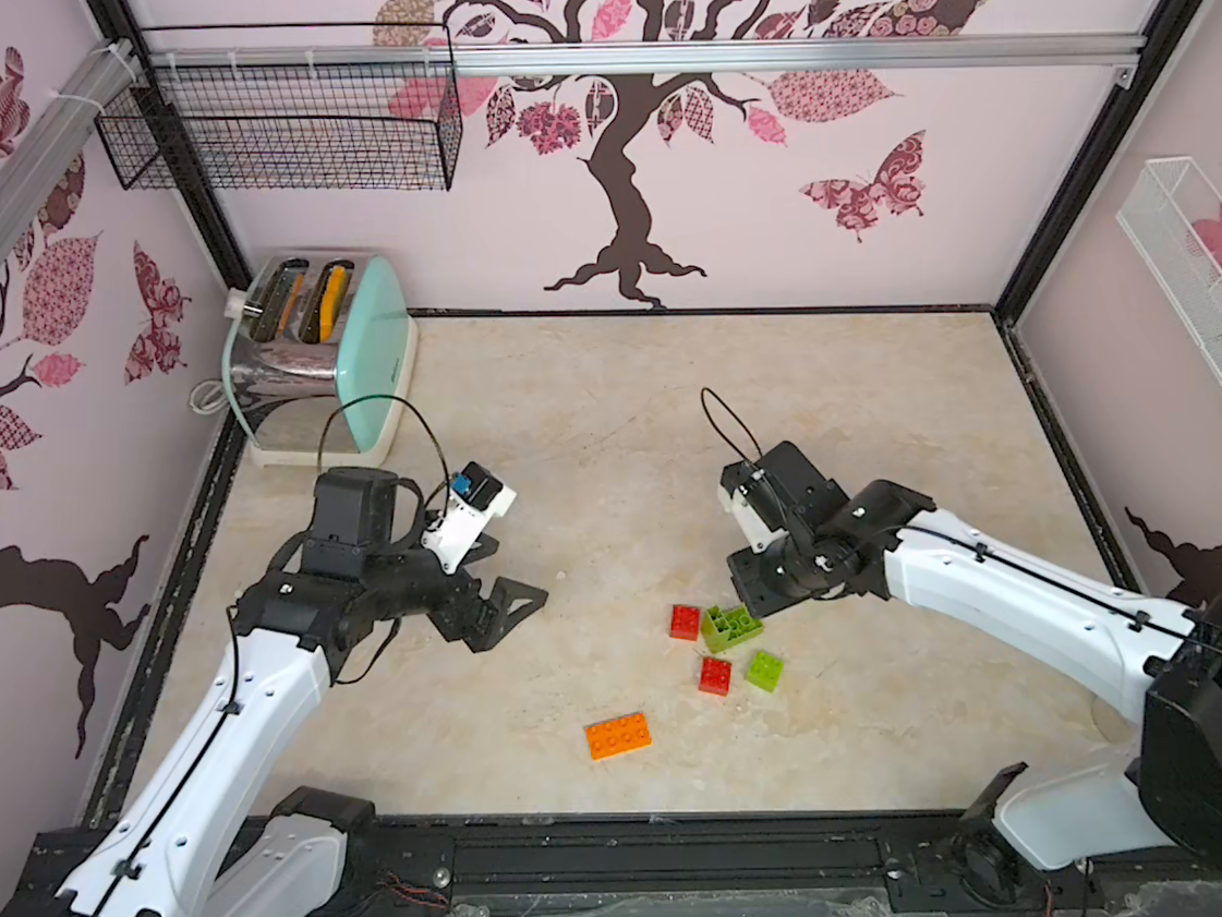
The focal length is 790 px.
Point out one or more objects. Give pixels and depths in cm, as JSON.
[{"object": "small green lego brick", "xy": [766, 671], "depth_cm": 86.6}, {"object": "orange long lego brick", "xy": [619, 735], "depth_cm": 83.0}, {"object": "red lego brick", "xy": [716, 676], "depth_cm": 85.9}, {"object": "black base rail", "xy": [993, 870], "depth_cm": 65.2}]
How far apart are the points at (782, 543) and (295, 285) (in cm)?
69.7
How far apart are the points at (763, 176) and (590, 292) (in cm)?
31.8
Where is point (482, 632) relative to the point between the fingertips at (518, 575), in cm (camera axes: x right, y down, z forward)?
-2.2, 2.8, -9.4
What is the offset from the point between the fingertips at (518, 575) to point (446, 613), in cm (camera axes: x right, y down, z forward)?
-5.5, 1.4, -8.4
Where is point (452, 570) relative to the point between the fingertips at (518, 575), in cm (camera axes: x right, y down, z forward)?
-4.8, -2.5, -9.1
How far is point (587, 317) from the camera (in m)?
1.262
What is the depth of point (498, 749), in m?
0.837
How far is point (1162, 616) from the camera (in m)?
0.465
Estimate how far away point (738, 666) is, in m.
0.887
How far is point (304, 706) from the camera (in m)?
0.532
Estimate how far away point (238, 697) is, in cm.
49.8
